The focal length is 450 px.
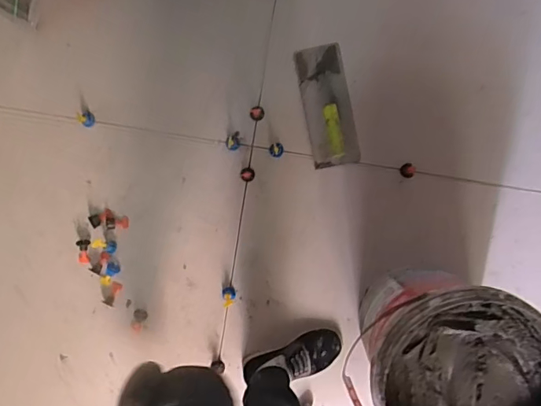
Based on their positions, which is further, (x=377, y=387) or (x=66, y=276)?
(x=66, y=276)

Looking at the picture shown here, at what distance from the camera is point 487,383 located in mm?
734

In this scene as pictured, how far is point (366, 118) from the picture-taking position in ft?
3.231

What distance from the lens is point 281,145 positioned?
1.016 metres

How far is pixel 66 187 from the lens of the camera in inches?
41.52

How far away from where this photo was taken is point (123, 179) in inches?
41.63

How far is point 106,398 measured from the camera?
108.6 cm

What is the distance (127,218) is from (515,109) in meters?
0.879

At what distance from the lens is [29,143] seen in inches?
41.08

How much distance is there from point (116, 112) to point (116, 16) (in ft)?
0.683

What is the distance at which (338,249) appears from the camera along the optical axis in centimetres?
104.6

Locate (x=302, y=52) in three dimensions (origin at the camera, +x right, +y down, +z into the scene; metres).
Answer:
(0.070, -0.332, 0.995)

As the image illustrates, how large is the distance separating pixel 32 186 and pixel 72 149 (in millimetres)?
133

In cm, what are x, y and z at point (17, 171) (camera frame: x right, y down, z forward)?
(-59.0, -7.4, 105.3)

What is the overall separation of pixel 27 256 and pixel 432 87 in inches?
39.56

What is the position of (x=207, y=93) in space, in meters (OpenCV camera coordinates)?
(-0.143, -0.248, 1.018)

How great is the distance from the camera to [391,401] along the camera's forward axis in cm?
74.8

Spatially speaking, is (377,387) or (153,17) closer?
(377,387)

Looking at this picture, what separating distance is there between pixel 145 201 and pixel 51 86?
0.330 m

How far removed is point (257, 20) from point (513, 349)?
0.810 m

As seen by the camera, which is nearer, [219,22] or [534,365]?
[534,365]
